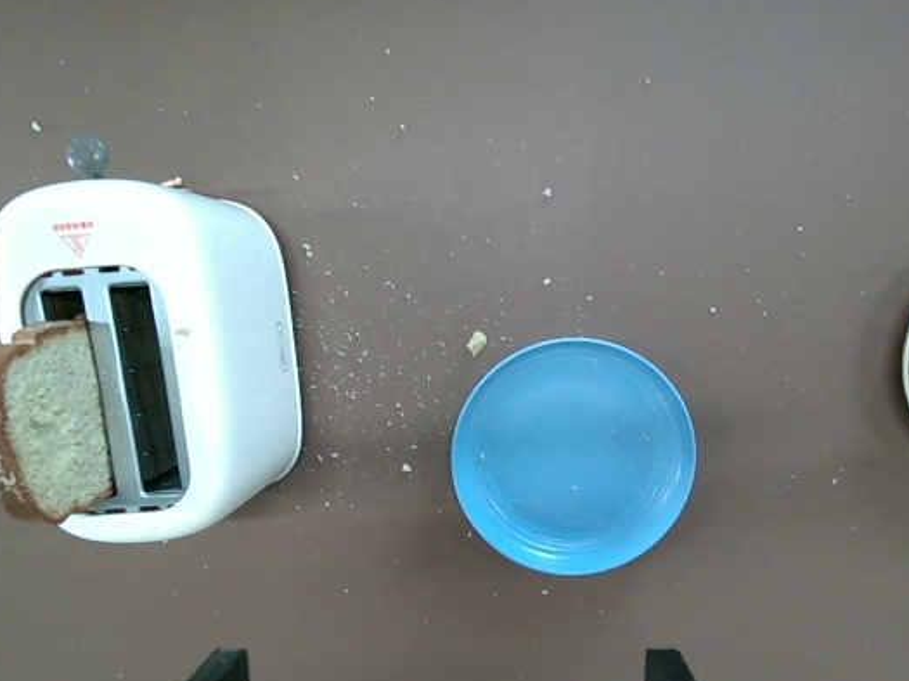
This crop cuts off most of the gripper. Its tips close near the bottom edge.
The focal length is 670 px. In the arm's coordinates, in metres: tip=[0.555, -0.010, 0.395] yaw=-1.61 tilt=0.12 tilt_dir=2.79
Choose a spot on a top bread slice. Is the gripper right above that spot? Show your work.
Top bread slice: at (33, 402)
Going straight down, the gripper lands at: (497, 390)
Gap right in the image ~ -0.237 m
Gap up in the image ~ 0.032 m
Image right, in the arm's axes = (cos(yaw), sin(yaw)) = (cos(-1.61), sin(-1.61)) = (-0.039, -0.999)
Image up, in the arm's axes = (-sin(yaw), cos(yaw)) = (0.999, -0.039)
Move = gap right * image right + gap up * image up = -0.237 * (-0.039, -0.999) + 0.032 * (0.999, -0.039) = (0.041, 0.236) m
New position = tip + move = (0.555, -0.010) + (0.041, 0.236) = (0.596, 0.226) m
Distance to move = sqrt(0.041**2 + 0.236**2) = 0.240 m
Lined up (within 0.02 m)? 0.240 >= 0.02, so no
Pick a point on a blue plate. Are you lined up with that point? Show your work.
Blue plate: at (573, 441)
Going straight down, the gripper lands at: (497, 390)
Gap right in the image ~ 0.063 m
Gap up in the image ~ -0.046 m
Image right, in the arm's axes = (cos(yaw), sin(yaw)) = (cos(-1.61), sin(-1.61)) = (-0.039, -0.999)
Image up, in the arm's axes = (-sin(yaw), cos(yaw)) = (0.999, -0.039)
Move = gap right * image right + gap up * image up = 0.063 * (-0.039, -0.999) + (-0.046) * (0.999, -0.039) = (-0.048, -0.061) m
New position = tip + move = (0.555, -0.010) + (-0.048, -0.061) = (0.507, -0.071) m
Distance to move = sqrt((-0.048)**2 + (-0.061)**2) = 0.078 m
Lined up (within 0.02 m)? 0.078 >= 0.02, so no
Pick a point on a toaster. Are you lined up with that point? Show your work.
Toaster: at (172, 272)
Going straight down, the gripper lands at: (497, 390)
Gap right in the image ~ -0.182 m
Gap up in the image ~ 0.097 m
Image right, in the arm's axes = (cos(yaw), sin(yaw)) = (cos(-1.61), sin(-1.61)) = (-0.039, -0.999)
Image up, in the arm's axes = (-sin(yaw), cos(yaw)) = (0.999, -0.039)
Move = gap right * image right + gap up * image up = -0.182 * (-0.039, -0.999) + 0.097 * (0.999, -0.039) = (0.104, 0.178) m
New position = tip + move = (0.555, -0.010) + (0.104, 0.178) = (0.659, 0.168) m
Distance to move = sqrt(0.104**2 + 0.178**2) = 0.206 m
Lined up (within 0.02 m)? 0.206 >= 0.02, so no
